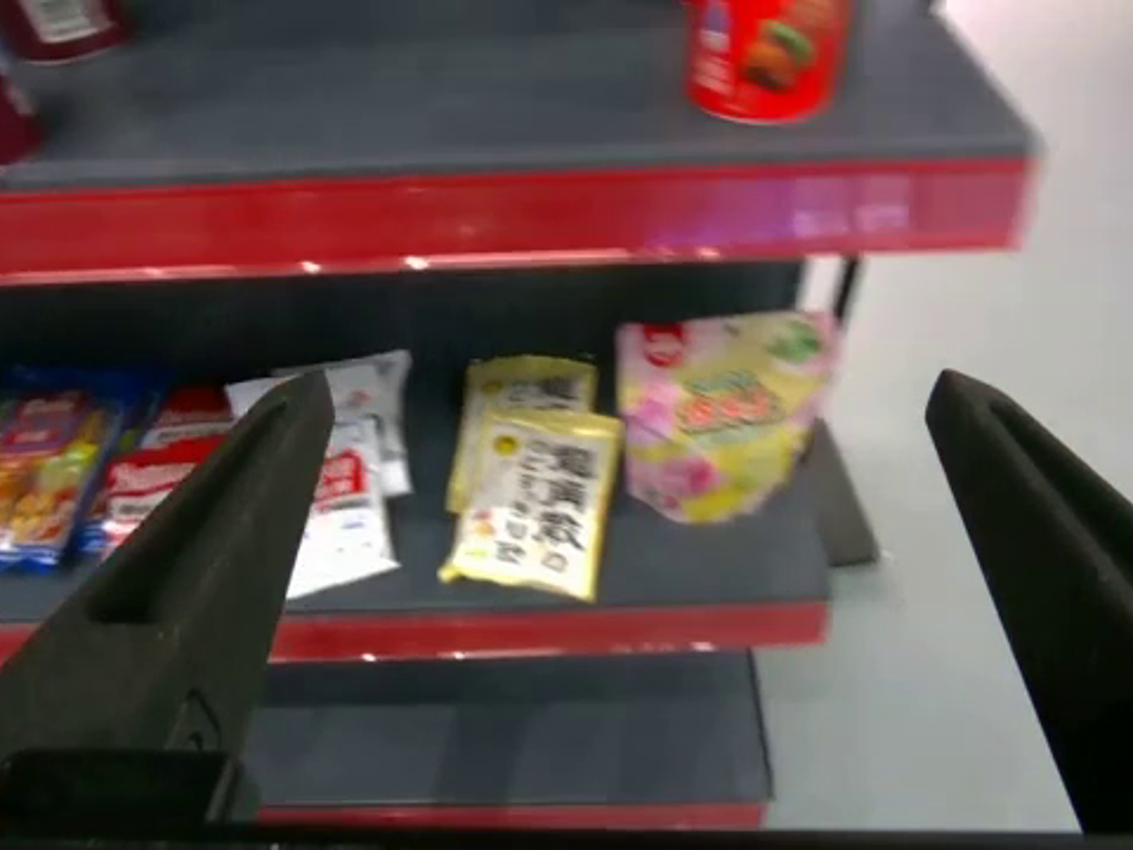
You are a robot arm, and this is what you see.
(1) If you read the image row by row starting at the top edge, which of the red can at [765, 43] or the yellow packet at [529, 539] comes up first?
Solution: The red can.
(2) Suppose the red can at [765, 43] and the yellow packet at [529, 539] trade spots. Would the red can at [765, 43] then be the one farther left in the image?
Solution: Yes.
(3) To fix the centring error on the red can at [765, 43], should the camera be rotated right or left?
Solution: Right.
